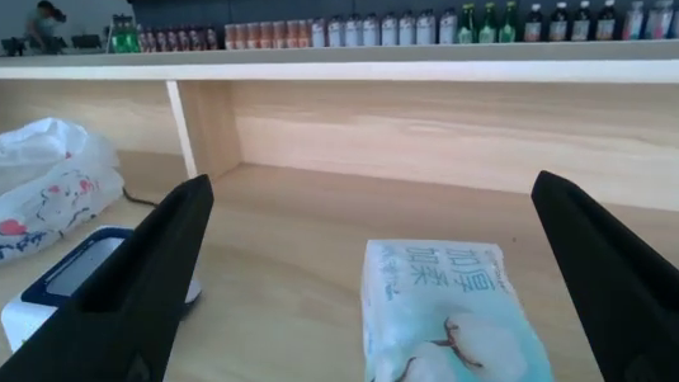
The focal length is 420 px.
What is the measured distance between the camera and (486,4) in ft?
5.73

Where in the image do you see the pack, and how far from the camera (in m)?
(448, 325), 0.216 m

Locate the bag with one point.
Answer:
(17, 185)

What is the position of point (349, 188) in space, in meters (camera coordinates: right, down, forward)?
(0.013, -0.003, 0.549)

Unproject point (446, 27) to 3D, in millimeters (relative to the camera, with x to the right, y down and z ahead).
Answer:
(472, -725, 1843)

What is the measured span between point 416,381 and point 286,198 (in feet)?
1.22

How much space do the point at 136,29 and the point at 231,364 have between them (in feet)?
8.82

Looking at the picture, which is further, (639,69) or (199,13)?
(199,13)

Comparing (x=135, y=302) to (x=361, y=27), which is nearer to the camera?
(x=135, y=302)

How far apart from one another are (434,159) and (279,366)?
32.4cm

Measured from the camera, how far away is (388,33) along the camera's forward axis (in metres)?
1.95

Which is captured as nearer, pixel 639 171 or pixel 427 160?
pixel 639 171

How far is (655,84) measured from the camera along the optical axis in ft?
1.26

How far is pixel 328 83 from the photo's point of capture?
53.8cm

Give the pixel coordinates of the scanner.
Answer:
(80, 274)

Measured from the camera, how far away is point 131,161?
723mm

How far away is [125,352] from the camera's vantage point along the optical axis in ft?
0.24

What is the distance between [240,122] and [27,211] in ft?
0.97

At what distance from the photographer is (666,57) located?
0.32 metres

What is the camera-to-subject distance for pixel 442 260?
275 millimetres
